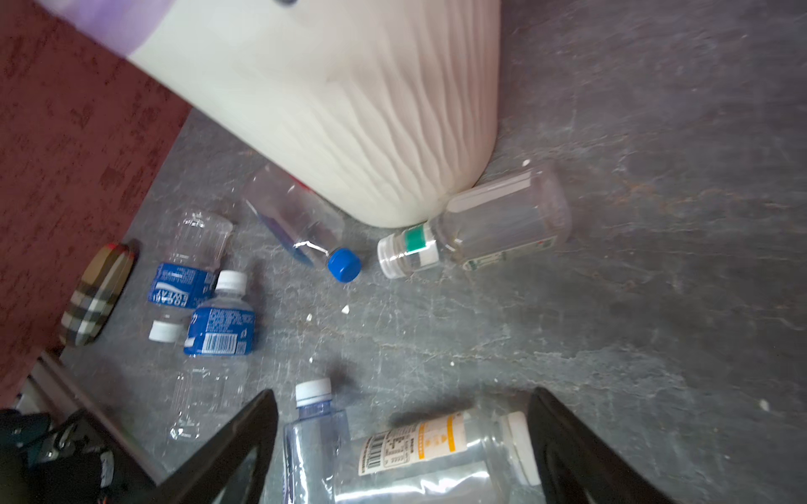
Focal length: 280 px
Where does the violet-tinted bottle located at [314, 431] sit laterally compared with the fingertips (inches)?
2.7 in to the left.
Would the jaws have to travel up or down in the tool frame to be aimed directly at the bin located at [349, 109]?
Up.
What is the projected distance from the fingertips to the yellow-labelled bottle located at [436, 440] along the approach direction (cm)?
About 5.8 cm.
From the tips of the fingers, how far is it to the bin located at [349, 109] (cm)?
About 13.8 cm.
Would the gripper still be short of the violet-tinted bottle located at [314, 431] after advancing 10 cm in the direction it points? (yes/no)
No.
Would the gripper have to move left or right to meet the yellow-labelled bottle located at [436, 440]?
Right.
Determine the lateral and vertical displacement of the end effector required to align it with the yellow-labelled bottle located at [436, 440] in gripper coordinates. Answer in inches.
1.1 in to the right, then 4.6 in down.
